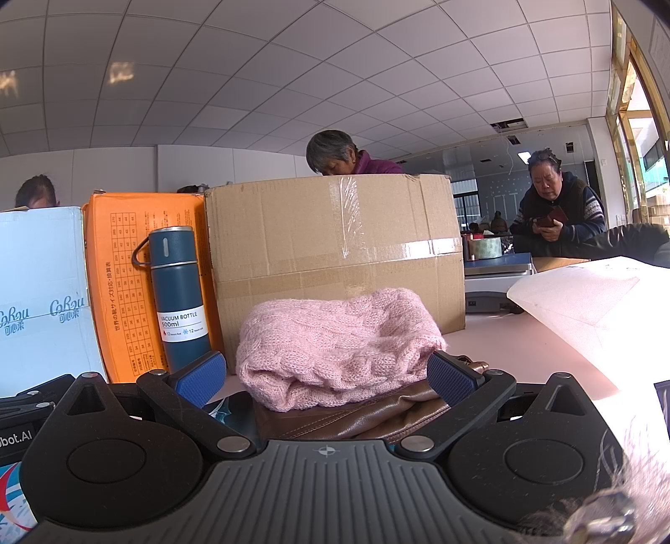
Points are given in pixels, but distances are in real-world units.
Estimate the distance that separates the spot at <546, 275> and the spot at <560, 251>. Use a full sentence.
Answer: The segment joining the spot at <546, 275> and the spot at <560, 251> has a length of 1.21 m.
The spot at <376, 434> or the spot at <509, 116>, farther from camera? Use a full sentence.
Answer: Of the spot at <376, 434> and the spot at <509, 116>, the more remote from the camera is the spot at <509, 116>.
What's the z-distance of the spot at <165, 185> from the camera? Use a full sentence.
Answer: The spot at <165, 185> appears at a camera distance of 3.63 m.
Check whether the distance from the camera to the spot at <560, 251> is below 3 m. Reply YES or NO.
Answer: YES
